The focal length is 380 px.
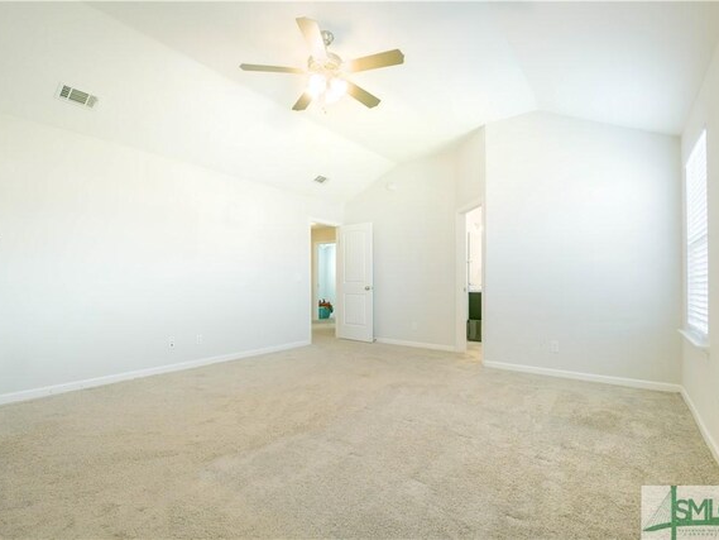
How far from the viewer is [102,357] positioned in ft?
13.5

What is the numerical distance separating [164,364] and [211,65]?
3357 mm

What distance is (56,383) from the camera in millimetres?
3795

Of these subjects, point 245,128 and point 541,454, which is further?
point 245,128

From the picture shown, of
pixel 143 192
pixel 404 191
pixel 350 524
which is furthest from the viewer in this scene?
pixel 404 191

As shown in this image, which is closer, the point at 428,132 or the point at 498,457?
the point at 498,457

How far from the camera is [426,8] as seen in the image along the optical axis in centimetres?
266

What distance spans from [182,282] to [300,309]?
2.02 meters

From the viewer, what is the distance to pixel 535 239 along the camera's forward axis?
4.47 m

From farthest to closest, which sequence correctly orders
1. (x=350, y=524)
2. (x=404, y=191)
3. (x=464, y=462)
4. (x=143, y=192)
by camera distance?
(x=404, y=191) > (x=143, y=192) > (x=464, y=462) > (x=350, y=524)

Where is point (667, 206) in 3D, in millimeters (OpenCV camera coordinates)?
(3075, -631, 3736)

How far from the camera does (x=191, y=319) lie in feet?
16.1

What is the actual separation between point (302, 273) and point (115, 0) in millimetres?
4227

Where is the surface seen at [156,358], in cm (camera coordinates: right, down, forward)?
(-240, 104, 453)

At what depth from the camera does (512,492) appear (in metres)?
1.96

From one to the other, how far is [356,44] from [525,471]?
3.31 m

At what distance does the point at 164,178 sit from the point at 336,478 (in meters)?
4.05

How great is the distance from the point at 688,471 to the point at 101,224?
530 centimetres

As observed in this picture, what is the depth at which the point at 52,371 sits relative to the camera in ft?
12.4

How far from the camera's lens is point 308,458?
7.76 ft

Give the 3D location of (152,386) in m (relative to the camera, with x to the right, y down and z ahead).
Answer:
(-2.16, 1.21, 4.02)

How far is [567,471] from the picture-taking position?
2.18 m

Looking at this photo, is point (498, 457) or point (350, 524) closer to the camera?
point (350, 524)
